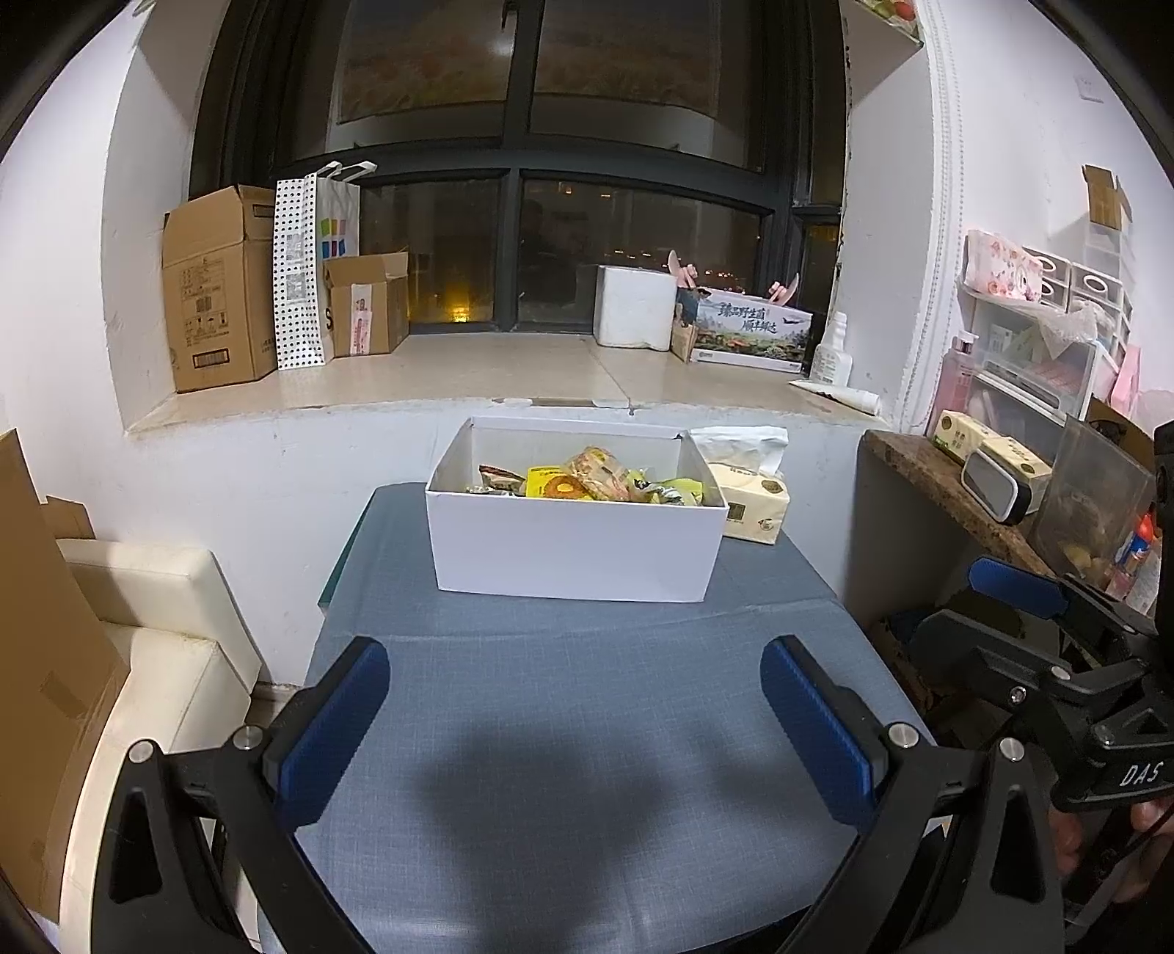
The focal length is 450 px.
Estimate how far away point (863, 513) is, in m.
0.823
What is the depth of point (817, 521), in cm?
81.2
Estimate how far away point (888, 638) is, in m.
0.959
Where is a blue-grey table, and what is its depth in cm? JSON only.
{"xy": [588, 735], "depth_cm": 32.6}
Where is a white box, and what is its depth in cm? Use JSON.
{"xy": [571, 547], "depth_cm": 42.5}
